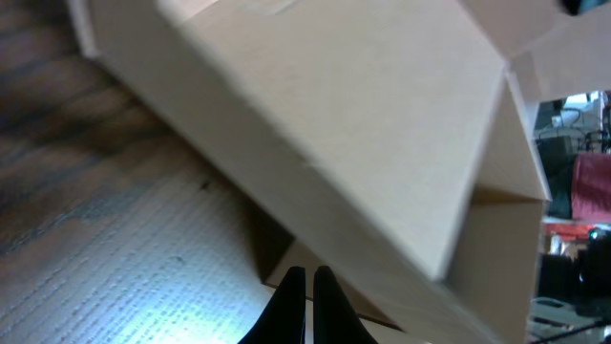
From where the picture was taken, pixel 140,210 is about 5.6 in away.
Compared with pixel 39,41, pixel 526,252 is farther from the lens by 3.8 in.
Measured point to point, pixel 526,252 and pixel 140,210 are 9.8 in apart.
